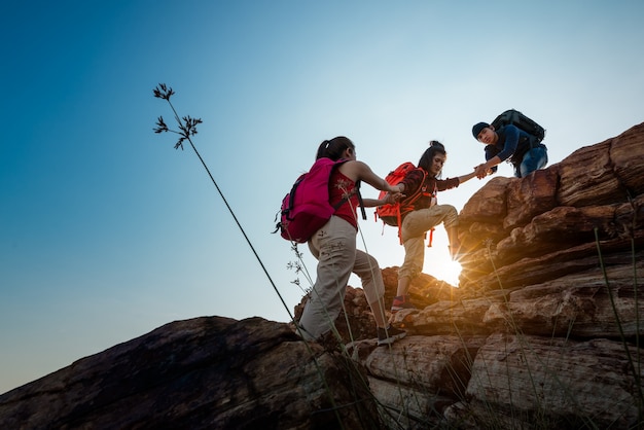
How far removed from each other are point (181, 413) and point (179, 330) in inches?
30.0

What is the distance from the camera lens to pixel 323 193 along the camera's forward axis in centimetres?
376

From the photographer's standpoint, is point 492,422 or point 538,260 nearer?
point 492,422

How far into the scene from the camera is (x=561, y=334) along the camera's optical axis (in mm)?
4293

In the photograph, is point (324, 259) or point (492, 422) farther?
point (324, 259)

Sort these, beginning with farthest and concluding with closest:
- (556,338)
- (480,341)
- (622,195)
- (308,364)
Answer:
(622,195), (480,341), (556,338), (308,364)

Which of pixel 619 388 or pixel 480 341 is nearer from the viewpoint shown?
pixel 619 388

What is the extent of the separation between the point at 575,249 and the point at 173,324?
6.74m

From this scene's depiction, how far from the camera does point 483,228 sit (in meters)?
8.70

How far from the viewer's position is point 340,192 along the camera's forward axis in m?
3.99

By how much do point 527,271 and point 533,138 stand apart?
12.2 ft

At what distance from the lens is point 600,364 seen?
3.37 meters

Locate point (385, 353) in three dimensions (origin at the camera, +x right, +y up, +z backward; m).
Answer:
(1.08, -2.35, -5.57)

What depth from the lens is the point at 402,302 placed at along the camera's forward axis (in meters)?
6.79

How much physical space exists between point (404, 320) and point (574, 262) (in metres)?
3.18

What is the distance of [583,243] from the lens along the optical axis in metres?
6.37

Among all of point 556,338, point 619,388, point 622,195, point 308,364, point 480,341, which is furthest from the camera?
point 622,195

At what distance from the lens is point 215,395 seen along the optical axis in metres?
2.08

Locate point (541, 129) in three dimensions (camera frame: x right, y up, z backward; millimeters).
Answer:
(5537, 2166, -8250)

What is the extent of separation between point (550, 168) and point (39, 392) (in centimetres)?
934

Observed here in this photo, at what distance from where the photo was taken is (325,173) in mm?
3881

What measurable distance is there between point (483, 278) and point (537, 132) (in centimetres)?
413

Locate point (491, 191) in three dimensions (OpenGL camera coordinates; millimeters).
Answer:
(4505, 616, -8711)
